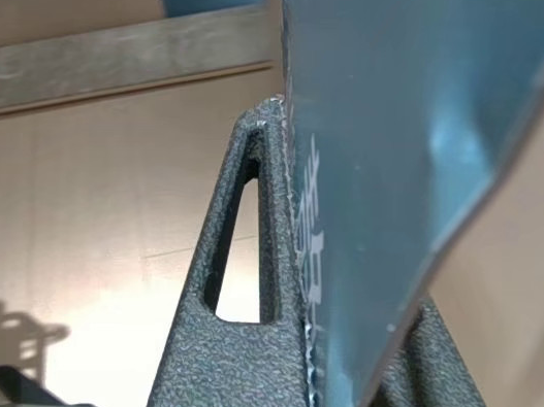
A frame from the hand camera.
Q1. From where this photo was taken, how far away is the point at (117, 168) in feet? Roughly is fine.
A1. 4 feet.

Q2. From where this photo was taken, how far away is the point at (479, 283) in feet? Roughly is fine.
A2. 2 feet.

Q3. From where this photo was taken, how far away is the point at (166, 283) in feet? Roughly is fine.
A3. 4 feet.

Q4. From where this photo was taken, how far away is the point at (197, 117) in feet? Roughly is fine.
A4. 5 feet.

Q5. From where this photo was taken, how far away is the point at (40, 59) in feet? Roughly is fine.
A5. 5 feet.

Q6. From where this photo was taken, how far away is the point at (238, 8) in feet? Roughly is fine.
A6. 5 feet.

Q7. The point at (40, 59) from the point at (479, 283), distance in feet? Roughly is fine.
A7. 4 feet.

